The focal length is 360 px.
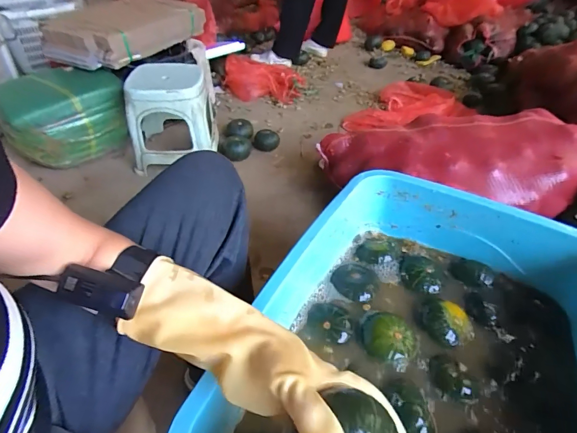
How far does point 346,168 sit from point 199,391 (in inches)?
29.11

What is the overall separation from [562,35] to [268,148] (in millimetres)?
1594

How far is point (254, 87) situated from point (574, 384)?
4.902ft

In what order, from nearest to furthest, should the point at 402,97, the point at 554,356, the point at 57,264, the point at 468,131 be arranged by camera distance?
the point at 57,264, the point at 554,356, the point at 468,131, the point at 402,97

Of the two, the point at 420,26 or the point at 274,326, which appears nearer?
the point at 274,326

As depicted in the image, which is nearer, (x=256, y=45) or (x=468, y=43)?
(x=468, y=43)

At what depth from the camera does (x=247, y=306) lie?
34.4cm

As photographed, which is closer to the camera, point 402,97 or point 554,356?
point 554,356

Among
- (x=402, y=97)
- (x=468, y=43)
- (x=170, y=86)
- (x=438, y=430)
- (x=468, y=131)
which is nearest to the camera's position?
(x=438, y=430)

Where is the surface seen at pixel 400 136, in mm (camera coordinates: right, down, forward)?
(297, -212, 943)

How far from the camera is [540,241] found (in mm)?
593

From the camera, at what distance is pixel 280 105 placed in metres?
1.58

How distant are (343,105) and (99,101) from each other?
0.99 m

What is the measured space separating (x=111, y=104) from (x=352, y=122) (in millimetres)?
880

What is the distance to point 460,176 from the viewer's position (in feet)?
2.78

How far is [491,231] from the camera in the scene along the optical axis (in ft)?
2.08

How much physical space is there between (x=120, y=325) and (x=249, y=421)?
23.2 cm

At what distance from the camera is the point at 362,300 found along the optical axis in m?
0.62

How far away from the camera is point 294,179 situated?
3.905 ft

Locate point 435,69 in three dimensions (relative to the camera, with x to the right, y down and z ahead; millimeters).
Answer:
(802, -800, 1947)

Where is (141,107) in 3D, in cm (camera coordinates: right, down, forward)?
(-43.3, -31.9, 104.7)

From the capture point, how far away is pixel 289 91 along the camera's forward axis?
164.1 cm

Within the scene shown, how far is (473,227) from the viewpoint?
0.65 meters
